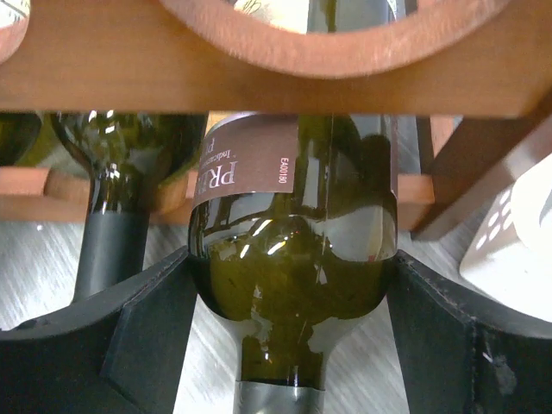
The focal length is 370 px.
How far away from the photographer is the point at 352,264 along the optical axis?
0.107 metres

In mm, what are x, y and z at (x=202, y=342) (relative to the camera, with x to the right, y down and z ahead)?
(-38, 71, 196)

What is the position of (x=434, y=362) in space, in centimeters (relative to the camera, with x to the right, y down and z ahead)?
(4.0, 4.0, 9.2)

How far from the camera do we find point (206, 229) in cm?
11.5

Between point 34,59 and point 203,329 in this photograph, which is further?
point 203,329

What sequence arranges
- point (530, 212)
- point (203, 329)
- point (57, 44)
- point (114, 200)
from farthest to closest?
point (203, 329) → point (114, 200) → point (530, 212) → point (57, 44)

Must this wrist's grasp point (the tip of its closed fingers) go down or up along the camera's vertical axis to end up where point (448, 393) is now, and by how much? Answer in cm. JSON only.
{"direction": "down", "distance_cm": 2.3}

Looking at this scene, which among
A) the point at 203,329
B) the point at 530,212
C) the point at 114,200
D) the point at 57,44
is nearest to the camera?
the point at 57,44

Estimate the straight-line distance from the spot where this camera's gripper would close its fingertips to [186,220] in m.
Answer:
0.085

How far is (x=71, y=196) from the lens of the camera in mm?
197

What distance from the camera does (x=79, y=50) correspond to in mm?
97

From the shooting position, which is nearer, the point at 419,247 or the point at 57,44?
the point at 57,44

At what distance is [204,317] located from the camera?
201 millimetres

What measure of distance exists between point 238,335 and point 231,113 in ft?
0.228

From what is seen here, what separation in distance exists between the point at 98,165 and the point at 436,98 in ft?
0.495

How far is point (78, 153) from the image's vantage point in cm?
18.7

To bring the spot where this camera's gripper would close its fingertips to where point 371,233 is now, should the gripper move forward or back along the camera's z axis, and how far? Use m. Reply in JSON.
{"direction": "back", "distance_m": 0.037}

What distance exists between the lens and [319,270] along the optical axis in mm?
104

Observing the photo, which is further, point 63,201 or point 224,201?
point 63,201

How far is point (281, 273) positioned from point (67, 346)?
0.175 ft

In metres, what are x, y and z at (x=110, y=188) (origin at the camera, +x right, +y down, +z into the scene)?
(-0.076, -0.008, 0.176)

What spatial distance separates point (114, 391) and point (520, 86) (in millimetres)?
121

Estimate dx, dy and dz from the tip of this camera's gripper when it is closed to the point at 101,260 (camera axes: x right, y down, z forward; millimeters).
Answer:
(-83, 4, 20)

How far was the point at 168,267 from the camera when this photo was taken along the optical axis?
12.1cm

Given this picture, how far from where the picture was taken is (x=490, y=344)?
2.54 inches

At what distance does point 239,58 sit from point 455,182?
106mm

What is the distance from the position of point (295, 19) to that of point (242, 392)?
0.119 metres
